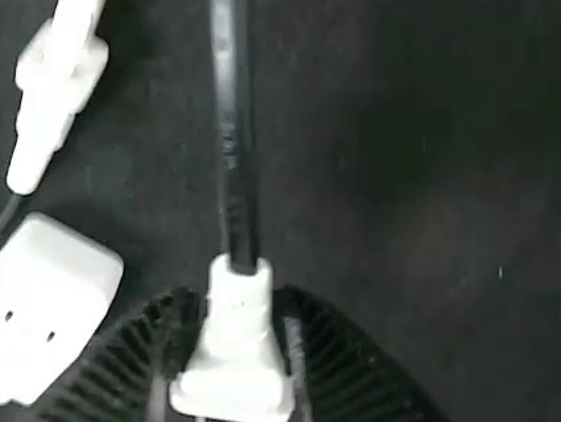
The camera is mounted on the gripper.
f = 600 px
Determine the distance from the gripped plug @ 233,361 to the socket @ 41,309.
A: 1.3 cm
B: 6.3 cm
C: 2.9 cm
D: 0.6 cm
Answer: B
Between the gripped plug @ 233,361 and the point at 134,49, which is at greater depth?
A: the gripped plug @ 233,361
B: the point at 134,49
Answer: B
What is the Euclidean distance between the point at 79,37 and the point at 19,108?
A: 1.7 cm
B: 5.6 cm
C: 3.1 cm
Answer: C
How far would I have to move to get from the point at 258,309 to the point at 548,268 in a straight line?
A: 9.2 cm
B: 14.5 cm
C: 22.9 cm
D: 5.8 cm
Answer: A
